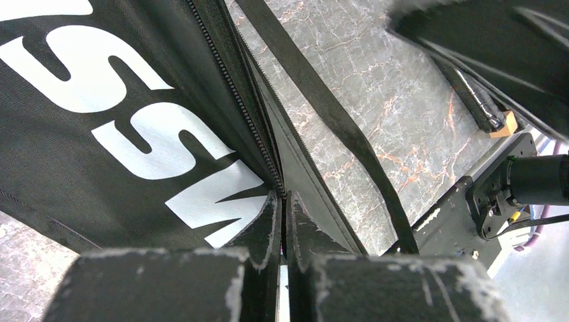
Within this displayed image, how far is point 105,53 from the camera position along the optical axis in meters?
0.158

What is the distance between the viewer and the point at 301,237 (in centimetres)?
8.8

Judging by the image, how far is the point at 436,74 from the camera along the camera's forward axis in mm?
337

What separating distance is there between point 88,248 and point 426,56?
1.179ft

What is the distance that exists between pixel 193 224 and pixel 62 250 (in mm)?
66

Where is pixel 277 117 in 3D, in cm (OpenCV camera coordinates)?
(-0.9, -3.4, 22.2)

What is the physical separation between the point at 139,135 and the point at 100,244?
0.063 metres

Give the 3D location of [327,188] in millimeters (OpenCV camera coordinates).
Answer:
(32, 22, 243)

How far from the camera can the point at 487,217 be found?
34.8 cm

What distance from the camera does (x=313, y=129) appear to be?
0.241 metres

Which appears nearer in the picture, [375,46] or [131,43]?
[131,43]

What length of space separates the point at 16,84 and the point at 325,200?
205 mm

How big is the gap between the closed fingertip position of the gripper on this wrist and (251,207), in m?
0.043

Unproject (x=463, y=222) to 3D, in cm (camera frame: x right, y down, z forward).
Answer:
(20.7, 7.1, 34.0)

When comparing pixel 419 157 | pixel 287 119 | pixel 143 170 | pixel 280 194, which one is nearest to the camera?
pixel 280 194

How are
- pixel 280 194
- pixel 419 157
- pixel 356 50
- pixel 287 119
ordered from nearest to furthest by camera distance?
pixel 280 194, pixel 287 119, pixel 356 50, pixel 419 157

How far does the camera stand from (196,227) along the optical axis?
174 millimetres

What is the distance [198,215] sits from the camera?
17.4 centimetres

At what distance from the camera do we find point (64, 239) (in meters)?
0.149

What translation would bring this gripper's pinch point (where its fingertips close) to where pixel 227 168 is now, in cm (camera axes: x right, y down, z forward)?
(-3.6, -1.5, 3.2)

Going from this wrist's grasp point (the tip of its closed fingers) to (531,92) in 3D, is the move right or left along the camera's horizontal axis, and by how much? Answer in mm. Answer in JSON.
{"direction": "right", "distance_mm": 90}

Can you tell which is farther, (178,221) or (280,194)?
(178,221)

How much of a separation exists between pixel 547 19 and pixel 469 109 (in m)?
0.318

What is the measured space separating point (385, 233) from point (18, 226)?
0.263 meters

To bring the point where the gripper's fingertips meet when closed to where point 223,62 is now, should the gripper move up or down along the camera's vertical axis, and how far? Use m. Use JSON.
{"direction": "up", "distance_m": 0.076}

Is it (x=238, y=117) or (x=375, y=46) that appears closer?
(x=238, y=117)

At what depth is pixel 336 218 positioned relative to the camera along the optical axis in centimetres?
24.5
